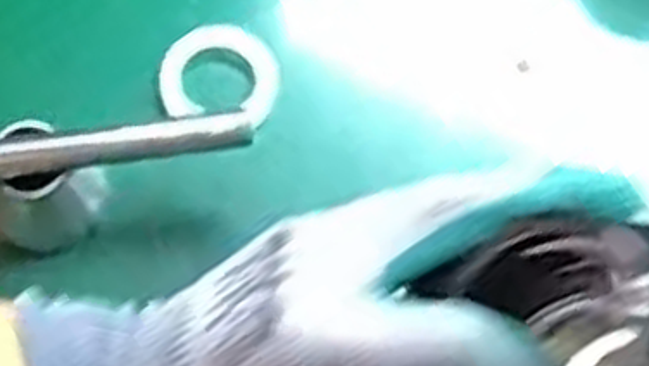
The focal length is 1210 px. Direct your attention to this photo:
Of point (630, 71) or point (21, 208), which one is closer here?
point (21, 208)

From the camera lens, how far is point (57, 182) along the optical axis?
539 mm

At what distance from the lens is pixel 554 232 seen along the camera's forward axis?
13.17 inches

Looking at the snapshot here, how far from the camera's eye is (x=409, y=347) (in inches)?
12.77

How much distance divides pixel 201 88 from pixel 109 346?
0.835ft

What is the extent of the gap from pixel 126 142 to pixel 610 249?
0.869ft

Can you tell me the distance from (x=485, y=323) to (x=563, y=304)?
0.104 ft

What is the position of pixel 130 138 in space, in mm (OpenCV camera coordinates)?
(-87, -20, 537)

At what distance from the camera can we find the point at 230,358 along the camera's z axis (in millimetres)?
346

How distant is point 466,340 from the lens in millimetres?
320

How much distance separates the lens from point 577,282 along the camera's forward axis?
13.32 inches

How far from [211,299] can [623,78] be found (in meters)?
0.53

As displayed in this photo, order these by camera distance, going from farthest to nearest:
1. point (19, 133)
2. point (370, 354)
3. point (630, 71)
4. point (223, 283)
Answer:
point (630, 71) > point (19, 133) > point (223, 283) > point (370, 354)

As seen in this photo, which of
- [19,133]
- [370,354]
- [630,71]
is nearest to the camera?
[370,354]

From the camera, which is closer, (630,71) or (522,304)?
(522,304)

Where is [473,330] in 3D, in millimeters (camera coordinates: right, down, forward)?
(39, 39, 320)

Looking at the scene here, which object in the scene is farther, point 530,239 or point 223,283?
point 223,283

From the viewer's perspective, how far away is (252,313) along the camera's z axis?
1.144ft

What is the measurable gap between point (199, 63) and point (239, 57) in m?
0.02

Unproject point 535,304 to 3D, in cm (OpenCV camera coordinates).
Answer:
(5.9, 3.4, 34.0)

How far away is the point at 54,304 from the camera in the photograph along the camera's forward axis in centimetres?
39.6

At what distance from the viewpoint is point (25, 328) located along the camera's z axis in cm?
39.0

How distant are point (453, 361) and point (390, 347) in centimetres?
1.7
